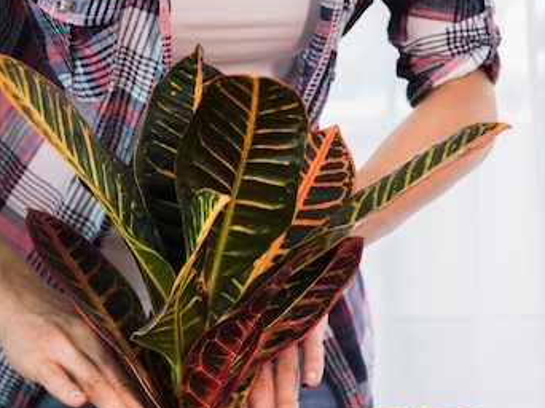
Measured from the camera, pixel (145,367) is 1.2m away.
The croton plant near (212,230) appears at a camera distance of 1.2m.
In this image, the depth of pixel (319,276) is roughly 1.2m.
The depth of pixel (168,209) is 1.2m.
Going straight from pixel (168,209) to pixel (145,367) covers 0.1m.
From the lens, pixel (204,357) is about 1.2m away.
